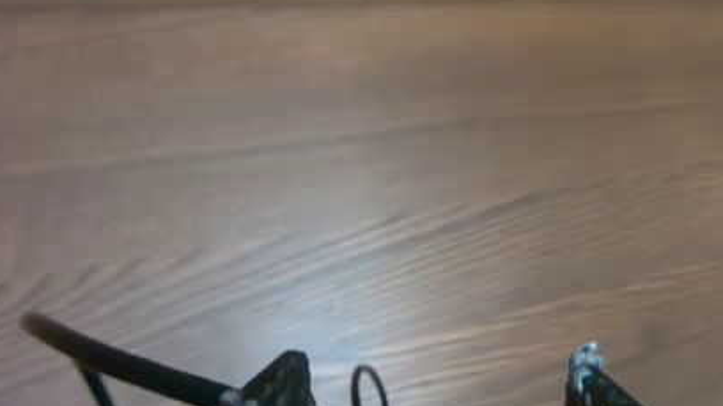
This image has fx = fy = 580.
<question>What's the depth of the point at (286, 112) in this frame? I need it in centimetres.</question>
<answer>59.1cm</answer>
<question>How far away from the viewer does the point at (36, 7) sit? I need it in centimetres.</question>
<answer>57.8cm</answer>
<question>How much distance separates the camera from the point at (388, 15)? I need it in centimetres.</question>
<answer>65.9cm</answer>
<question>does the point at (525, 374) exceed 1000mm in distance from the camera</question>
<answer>No</answer>
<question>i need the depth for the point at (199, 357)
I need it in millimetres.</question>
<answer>497mm</answer>
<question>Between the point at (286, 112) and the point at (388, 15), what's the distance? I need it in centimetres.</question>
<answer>17.8cm</answer>
